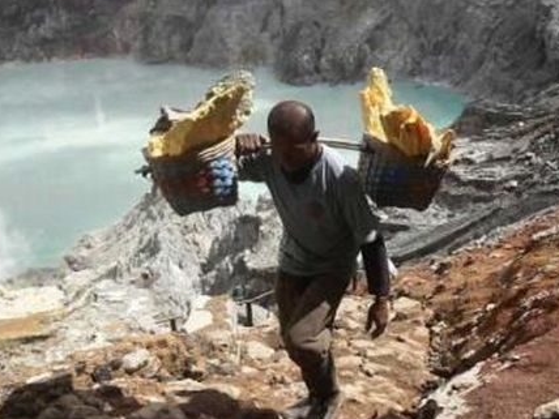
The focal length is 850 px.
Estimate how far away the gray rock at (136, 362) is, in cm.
473.0
